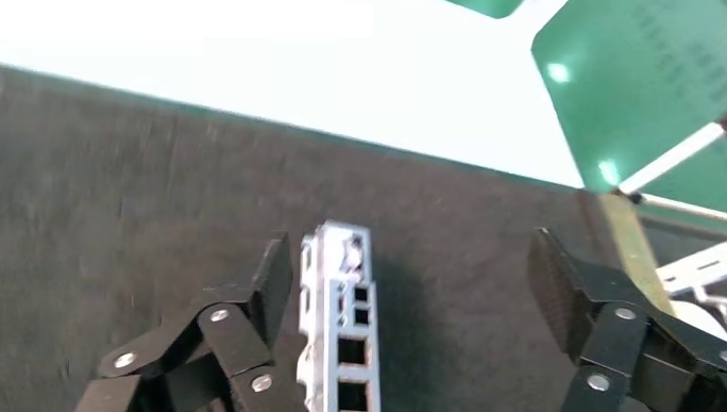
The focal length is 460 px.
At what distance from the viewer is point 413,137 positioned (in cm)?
53.3

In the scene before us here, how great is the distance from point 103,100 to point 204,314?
0.201 m

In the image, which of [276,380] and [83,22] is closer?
[276,380]

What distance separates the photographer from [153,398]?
0.096 meters

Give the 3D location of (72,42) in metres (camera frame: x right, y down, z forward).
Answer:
(-0.210, -0.118, 0.347)

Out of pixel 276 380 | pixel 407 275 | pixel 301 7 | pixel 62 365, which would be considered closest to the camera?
pixel 276 380

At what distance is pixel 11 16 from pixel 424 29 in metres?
0.467

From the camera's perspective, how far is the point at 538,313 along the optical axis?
0.312 meters

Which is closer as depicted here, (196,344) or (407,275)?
(196,344)

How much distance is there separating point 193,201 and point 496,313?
0.200 meters

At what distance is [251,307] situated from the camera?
12.0 cm

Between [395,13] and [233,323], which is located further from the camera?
[395,13]

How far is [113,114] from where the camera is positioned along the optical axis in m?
0.261

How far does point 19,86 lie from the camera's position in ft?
0.815

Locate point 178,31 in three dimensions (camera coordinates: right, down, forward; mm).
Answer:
(-163, -153, 421)

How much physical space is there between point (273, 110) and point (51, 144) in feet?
0.749

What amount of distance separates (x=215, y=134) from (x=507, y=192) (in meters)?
0.217

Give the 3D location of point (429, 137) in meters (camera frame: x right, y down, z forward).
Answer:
(0.078, -0.079, 0.546)

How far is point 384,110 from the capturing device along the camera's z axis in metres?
0.534

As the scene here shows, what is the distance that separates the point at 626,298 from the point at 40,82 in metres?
0.290

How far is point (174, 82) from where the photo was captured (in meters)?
0.396

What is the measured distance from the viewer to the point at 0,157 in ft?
0.748

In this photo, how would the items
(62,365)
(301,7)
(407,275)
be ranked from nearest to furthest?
(62,365)
(407,275)
(301,7)
